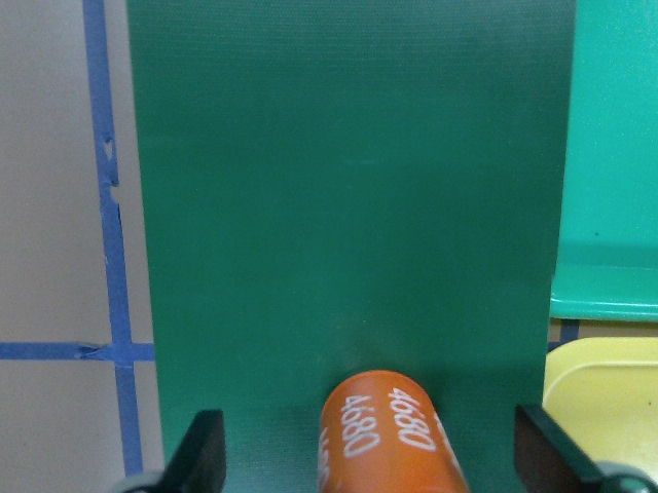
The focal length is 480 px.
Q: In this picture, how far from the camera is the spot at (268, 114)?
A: 6.4 inches
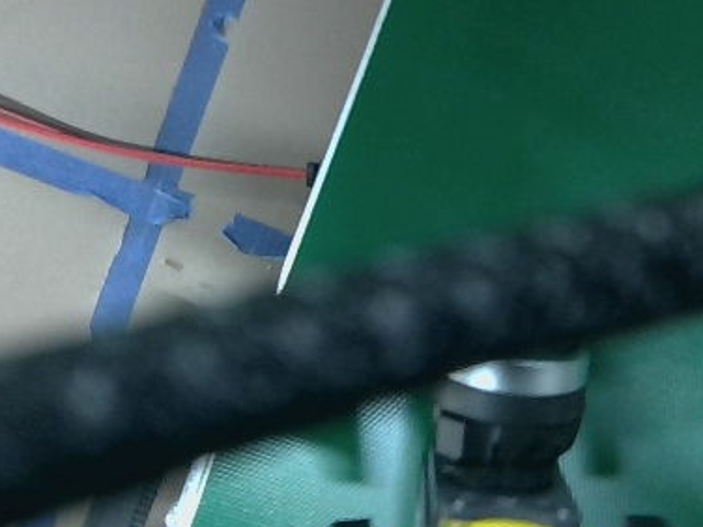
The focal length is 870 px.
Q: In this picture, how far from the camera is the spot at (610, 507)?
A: 7.1 inches
